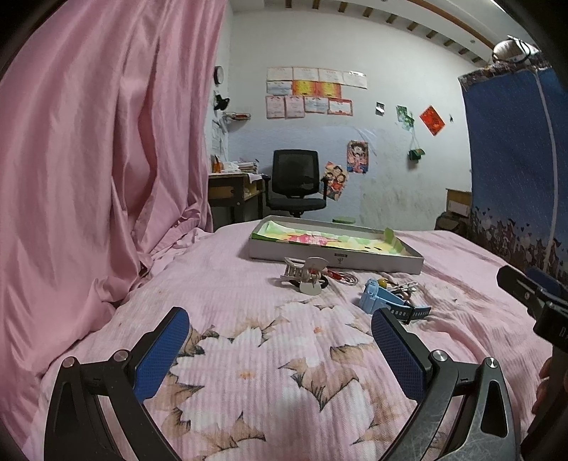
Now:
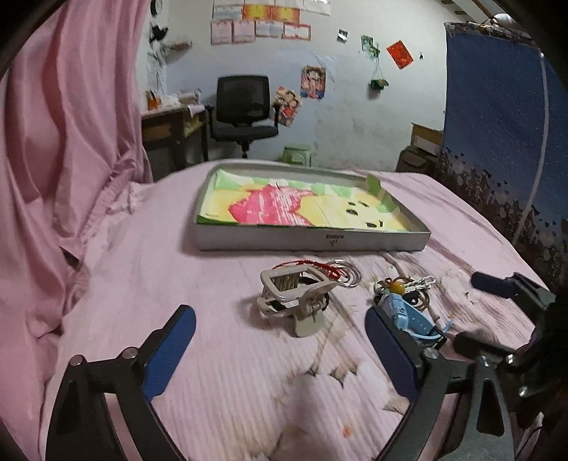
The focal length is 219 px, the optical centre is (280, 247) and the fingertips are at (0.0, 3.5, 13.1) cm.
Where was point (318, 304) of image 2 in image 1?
[315, 274]
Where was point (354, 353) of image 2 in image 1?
[334, 302]
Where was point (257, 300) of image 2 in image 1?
[281, 277]
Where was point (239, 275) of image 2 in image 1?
[273, 269]
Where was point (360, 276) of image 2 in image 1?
[357, 281]
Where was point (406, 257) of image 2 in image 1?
[400, 275]
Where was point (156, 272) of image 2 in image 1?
[220, 262]
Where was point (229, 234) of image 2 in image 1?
[271, 249]
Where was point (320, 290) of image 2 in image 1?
[315, 263]
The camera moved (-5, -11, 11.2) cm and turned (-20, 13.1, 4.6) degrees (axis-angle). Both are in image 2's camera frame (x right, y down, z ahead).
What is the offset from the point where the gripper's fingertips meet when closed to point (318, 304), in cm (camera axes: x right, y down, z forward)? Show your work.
In image 1: (315, 274)
Lens distortion: small
Without the rotation = (315, 274) rotated by (20, -13.1, -4.6) degrees = (263, 196)
Shift in y = 196 - 304 = -108 px
Pixels from centre = 196 - 247 = -51 px
Depth = (focal length * move down - pixels from centre * move ahead) / shift = (219 * (-11) - (-51) * 11.2) / (-108) = (-2409 - (-571.2)) / (-108) = -1837.8 / (-108) = 17.0 cm
Right of the camera ≈ 3.1 cm
Down from the camera ≈ 4.6 cm
Offset = (right, down, depth) - fingertips = (3.1, 4.6, 17.0) - (0.0, 3.5, 13.1) = (3.1, 1.1, 3.9) cm
Between the fingers? no
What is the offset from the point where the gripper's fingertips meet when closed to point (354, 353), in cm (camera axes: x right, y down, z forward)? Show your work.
In image 1: (334, 302)
Lens distortion: too large to triangulate
Estimated depth ≈ 14.8 cm
Right of the camera ≈ 5.7 cm
Down from the camera ≈ 8.2 cm
Offset = (right, down, depth) - fingertips = (5.7, 8.2, 14.8) - (0.0, 3.5, 13.1) = (5.7, 4.7, 1.7) cm
Between the fingers? no
